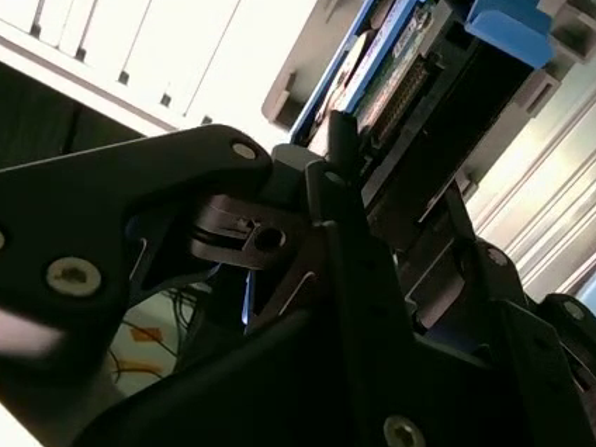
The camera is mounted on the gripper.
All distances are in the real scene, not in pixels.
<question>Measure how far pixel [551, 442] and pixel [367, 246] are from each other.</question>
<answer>0.04 m</answer>
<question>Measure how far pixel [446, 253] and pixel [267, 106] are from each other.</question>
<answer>0.37 m</answer>
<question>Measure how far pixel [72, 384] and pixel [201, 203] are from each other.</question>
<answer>0.04 m</answer>
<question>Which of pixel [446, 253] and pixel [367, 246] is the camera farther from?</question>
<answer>Pixel [446, 253]</answer>
